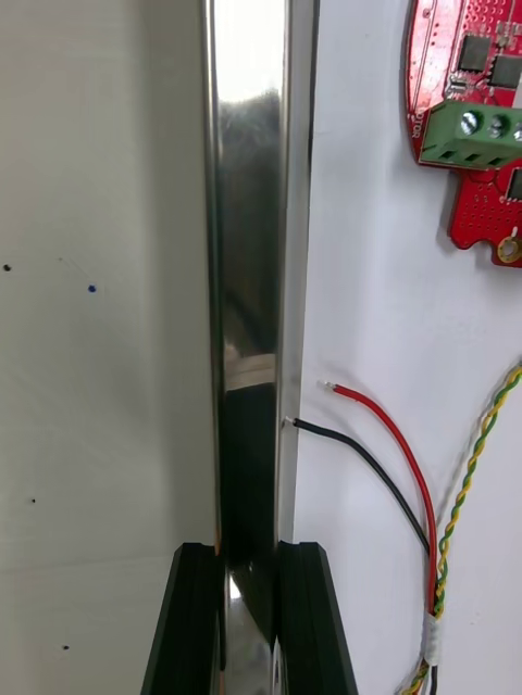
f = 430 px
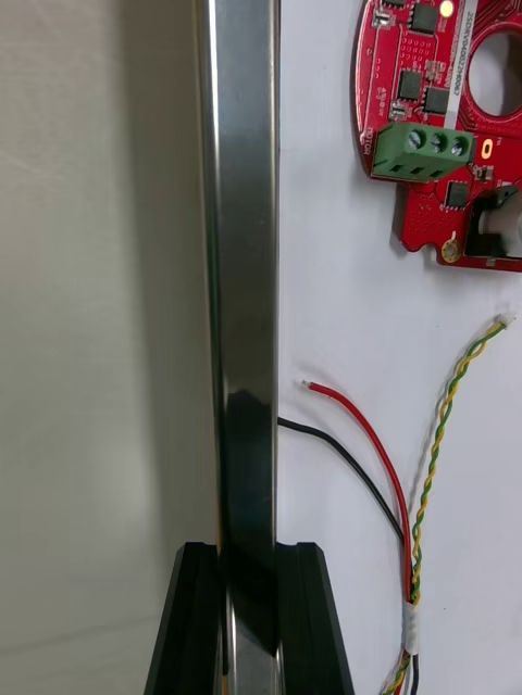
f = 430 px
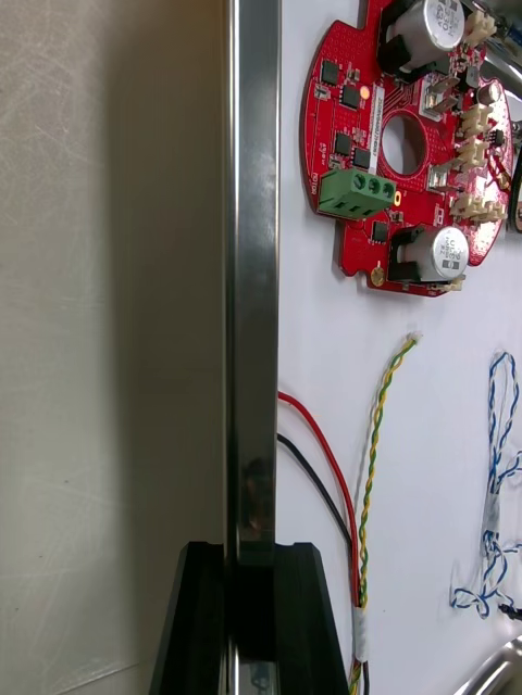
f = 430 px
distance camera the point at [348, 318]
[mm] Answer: 176
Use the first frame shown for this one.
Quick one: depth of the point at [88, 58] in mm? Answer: 86
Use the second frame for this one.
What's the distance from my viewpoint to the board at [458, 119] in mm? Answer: 133
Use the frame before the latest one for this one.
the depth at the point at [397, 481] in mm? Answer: 165
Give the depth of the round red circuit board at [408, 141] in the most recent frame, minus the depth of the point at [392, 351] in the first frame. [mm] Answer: 53
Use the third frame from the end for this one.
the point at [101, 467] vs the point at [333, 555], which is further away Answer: point at [333, 555]
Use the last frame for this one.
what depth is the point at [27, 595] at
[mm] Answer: 120
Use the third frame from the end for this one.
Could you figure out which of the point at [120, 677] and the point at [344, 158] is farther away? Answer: point at [120, 677]
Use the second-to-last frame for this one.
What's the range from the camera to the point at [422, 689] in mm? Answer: 207
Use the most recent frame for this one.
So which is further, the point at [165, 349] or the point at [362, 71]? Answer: point at [362, 71]
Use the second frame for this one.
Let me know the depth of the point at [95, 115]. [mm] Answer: 109
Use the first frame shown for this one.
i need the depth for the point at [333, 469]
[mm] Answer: 130
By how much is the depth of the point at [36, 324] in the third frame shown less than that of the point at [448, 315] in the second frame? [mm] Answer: 40
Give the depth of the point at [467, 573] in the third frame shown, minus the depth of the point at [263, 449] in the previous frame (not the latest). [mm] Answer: 154
